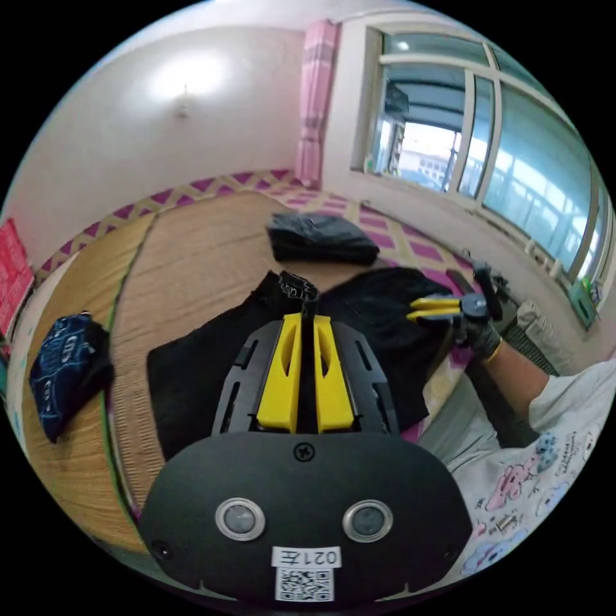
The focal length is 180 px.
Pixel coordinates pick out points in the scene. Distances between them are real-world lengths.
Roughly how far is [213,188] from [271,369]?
2.08 m

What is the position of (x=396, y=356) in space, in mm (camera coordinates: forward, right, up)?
(328, 168, -88)

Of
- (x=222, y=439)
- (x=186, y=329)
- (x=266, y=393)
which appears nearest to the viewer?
(x=222, y=439)

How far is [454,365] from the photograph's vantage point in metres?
0.34

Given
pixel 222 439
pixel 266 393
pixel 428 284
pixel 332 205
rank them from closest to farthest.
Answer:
pixel 222 439
pixel 266 393
pixel 428 284
pixel 332 205

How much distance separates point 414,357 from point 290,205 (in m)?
1.23

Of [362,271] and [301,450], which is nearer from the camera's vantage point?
[301,450]

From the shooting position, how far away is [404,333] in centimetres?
35.9

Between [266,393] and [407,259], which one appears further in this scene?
[407,259]

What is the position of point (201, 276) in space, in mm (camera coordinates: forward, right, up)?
(512, -353, 114)

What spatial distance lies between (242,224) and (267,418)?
97.1 cm

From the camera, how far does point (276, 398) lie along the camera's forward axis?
6.8 centimetres

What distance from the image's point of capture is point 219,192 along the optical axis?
148.0 centimetres

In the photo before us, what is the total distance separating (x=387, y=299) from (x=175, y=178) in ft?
6.70

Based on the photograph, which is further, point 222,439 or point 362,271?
point 362,271

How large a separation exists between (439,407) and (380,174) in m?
1.56

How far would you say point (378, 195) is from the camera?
1186mm

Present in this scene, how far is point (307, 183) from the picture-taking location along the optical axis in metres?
1.73

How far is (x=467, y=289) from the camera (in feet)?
1.84

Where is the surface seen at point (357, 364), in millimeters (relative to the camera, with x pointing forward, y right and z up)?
(83, 22, -25)

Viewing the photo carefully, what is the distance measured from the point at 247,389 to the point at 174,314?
18.43 inches

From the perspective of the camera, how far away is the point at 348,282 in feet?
1.61

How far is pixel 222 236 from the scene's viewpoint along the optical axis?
72.0 centimetres
